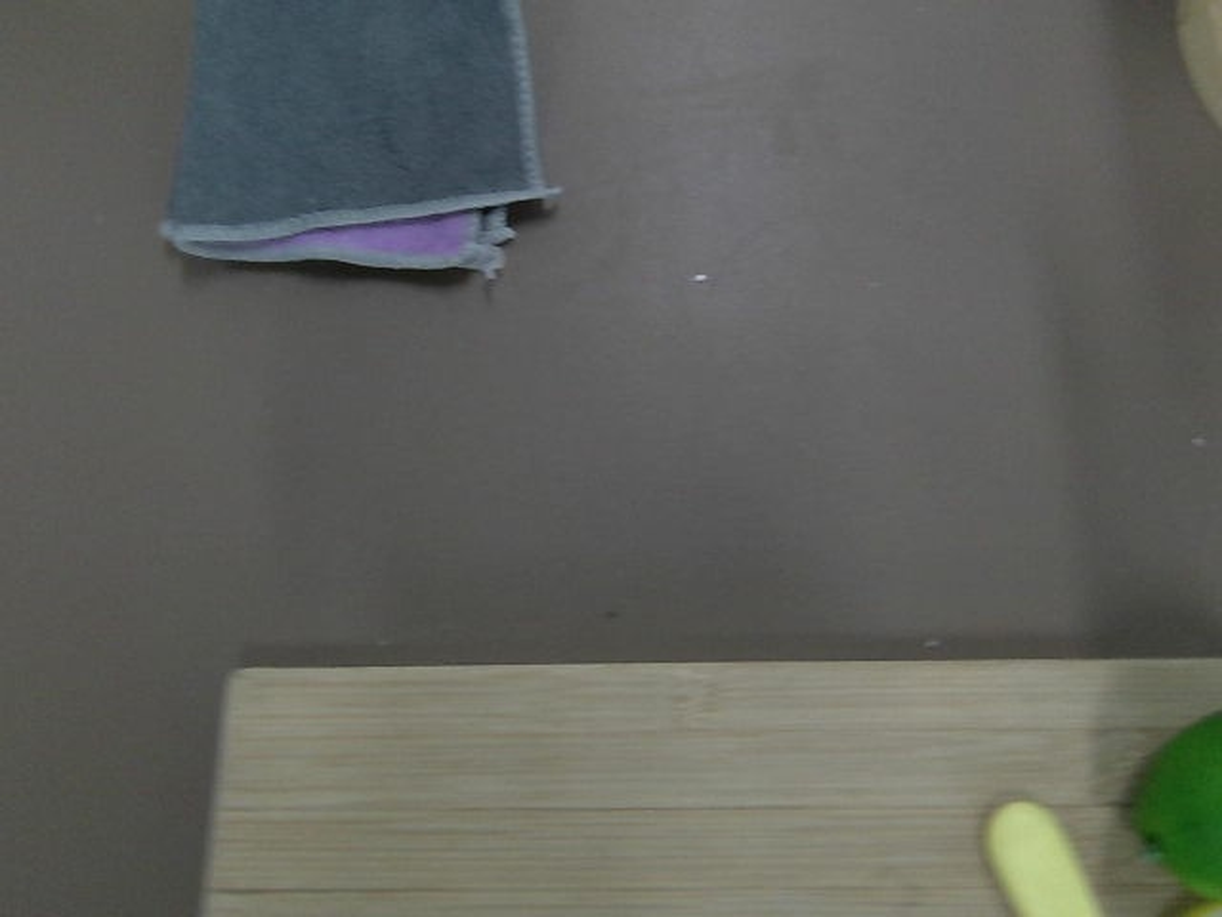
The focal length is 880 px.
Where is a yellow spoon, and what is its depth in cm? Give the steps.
Location: (1033, 858)
Opposite edges: (1001, 883), (1074, 850)
Size in the image = sqrt((1074 - 1001)^2 + (883 - 850)^2) = 80 px
Real size ≈ 2.4 cm
Depth = focal length * real size / size in the image = 880 * 2.4 / 80 = 26.4 cm
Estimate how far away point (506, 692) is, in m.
0.276
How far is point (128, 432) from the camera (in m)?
0.307
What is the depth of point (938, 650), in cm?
29.3
